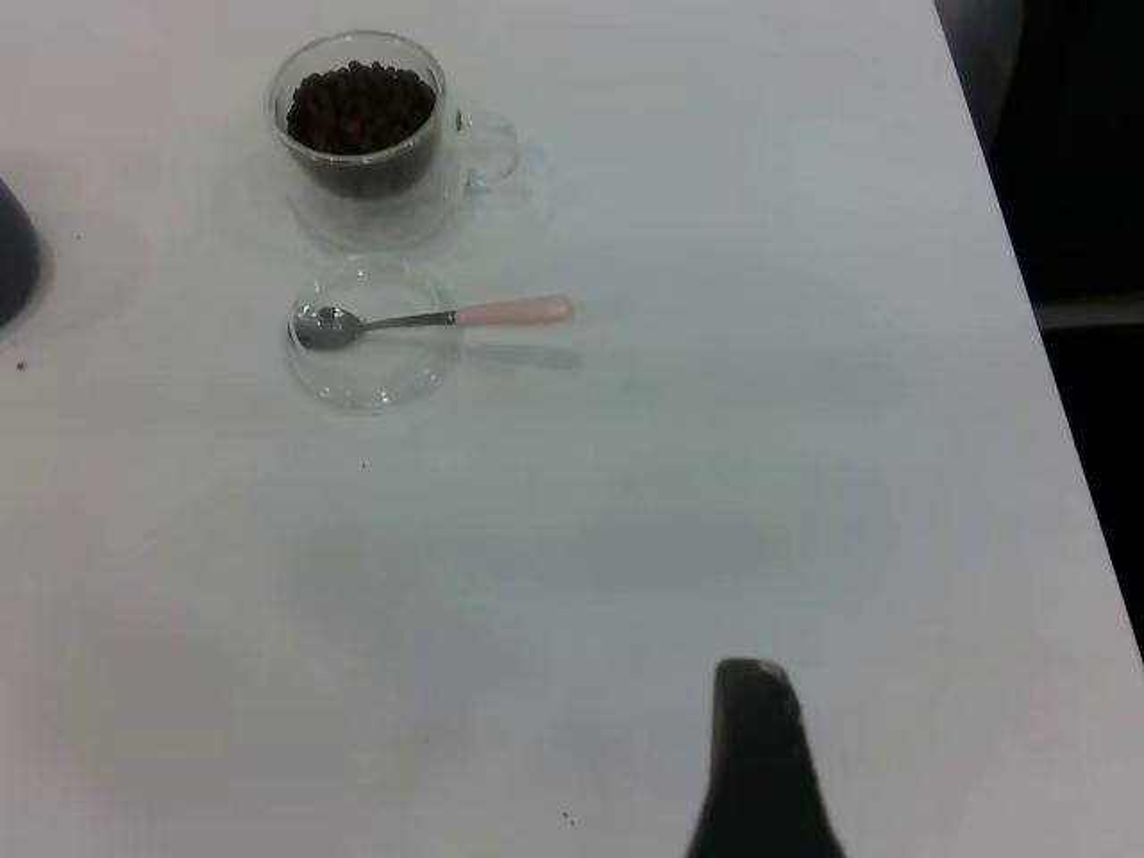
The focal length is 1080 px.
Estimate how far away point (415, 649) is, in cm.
47.3
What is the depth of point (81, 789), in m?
0.446
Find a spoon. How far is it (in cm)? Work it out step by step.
Position in the image: (319, 326)
Edge pixels: (294, 328), (565, 318)
Size in pixels = √((565 - 294)² + (328 - 318)²) = 271 px
True size ≈ 13.7 cm
Distance from the camera = focal length · true size / size in pixels = 1080 · 13.7 / 271 = 54.6 cm
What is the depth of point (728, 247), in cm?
57.8
